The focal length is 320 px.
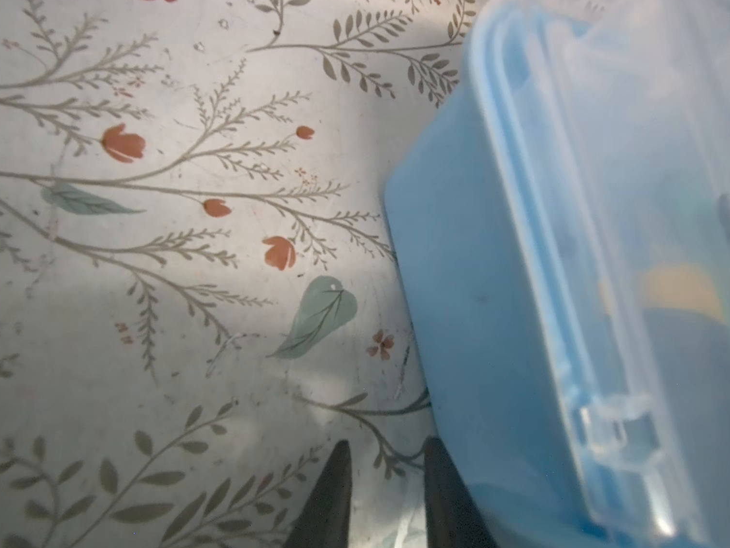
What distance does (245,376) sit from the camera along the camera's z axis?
10.7 centimetres

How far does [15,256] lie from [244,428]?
0.076 meters

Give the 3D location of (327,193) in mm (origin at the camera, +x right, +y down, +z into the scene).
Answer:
(-14, -29, 129)

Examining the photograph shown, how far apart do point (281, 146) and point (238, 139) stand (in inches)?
0.58

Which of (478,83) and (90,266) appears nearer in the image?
(478,83)

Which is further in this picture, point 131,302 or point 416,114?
point 416,114

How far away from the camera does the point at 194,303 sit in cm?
10.6

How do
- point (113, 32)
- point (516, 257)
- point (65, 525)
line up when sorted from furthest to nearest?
point (113, 32) → point (65, 525) → point (516, 257)

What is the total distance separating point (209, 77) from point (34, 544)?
0.135 metres

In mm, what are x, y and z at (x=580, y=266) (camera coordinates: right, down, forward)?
(44, -1, 63)

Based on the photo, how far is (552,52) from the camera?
0.073 metres

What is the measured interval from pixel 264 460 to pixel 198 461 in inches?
0.72

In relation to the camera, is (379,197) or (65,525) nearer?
(65,525)

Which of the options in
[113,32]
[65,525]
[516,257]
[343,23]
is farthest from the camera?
[343,23]

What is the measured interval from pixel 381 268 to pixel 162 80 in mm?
97

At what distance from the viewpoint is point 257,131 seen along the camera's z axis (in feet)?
0.406

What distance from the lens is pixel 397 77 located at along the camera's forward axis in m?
0.153

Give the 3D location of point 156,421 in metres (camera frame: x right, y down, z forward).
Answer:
(-0.059, 0.039, 0.097)

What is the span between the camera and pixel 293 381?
4.39 inches

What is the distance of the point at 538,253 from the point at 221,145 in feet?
0.356

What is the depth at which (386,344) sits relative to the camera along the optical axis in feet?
0.410

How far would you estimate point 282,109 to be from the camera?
0.423 ft

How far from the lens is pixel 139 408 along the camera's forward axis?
9.7cm
